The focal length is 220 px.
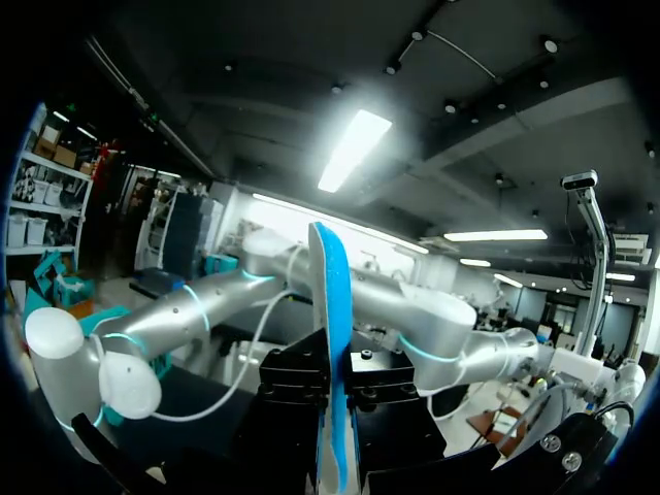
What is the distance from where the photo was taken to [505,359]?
34.1 cm

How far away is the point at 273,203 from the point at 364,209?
226.2 centimetres

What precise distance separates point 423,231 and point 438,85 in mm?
4279

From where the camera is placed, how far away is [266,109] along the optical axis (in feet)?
8.391

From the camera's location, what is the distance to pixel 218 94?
88.43 inches

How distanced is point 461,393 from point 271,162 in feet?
16.946

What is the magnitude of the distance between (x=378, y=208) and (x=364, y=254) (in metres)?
1.192

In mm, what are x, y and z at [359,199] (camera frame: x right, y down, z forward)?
(508, -1158, 4606)

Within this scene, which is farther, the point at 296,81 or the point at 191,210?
the point at 296,81

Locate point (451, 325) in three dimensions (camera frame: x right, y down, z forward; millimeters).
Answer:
(190, 119, 311)

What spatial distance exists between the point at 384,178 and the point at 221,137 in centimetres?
352.8

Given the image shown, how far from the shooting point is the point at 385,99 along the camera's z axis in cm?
196.7

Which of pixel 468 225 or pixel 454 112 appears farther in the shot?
pixel 468 225

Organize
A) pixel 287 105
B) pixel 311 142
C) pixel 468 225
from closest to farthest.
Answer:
pixel 287 105
pixel 311 142
pixel 468 225

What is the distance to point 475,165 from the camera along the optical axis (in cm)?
253.5

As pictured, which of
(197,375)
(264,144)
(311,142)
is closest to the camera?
(197,375)

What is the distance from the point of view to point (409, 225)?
537.0 centimetres

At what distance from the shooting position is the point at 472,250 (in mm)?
5210

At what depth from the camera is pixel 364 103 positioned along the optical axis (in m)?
2.134

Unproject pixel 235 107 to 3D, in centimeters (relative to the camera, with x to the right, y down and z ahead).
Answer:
(-160.0, -232.1, 264.0)

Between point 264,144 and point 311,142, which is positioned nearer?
point 311,142

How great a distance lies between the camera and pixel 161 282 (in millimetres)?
1390

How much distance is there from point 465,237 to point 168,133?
20.450 feet
